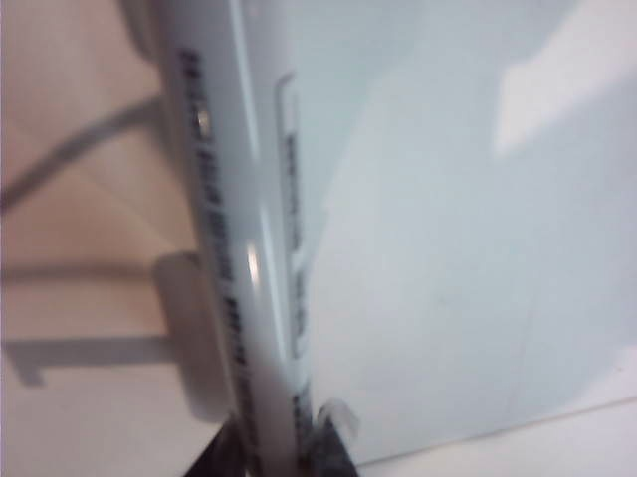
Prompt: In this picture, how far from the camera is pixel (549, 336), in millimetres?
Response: approx. 134 mm

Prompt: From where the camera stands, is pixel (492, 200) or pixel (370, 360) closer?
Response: pixel (492, 200)

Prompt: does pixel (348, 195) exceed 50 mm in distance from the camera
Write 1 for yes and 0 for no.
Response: 1

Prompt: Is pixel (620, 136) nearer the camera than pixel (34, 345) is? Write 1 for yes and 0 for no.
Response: 1

